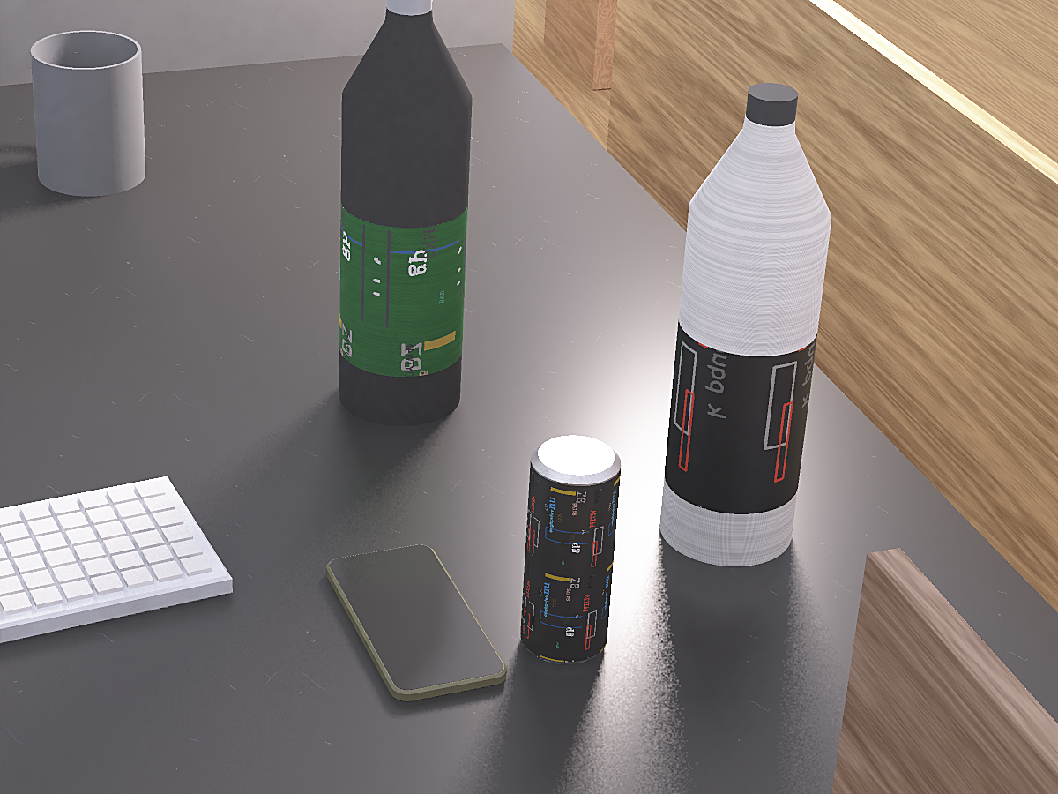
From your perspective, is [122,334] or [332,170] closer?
[122,334]

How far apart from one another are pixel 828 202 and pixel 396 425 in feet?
1.729

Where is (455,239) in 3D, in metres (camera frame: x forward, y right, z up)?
(1.561, -0.051, 0.108)

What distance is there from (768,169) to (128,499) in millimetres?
467

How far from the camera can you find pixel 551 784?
4.173 ft

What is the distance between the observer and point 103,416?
1.602 metres

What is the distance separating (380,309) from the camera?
1568 mm

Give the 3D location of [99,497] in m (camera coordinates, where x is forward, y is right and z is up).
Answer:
(1.478, -0.280, -0.065)

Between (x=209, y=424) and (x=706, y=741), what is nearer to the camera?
(x=706, y=741)

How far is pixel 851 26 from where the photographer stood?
6.194 ft

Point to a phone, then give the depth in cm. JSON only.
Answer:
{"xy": [415, 623], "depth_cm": 138.7}

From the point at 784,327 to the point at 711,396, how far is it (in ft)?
0.216

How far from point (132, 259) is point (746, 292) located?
0.633m

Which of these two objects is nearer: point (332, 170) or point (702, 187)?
point (702, 187)

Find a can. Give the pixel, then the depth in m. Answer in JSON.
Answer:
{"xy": [569, 549], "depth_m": 1.326}

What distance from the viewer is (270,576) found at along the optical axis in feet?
4.718

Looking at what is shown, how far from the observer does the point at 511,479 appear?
1555mm

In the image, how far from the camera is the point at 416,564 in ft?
4.737

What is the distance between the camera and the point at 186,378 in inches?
65.17
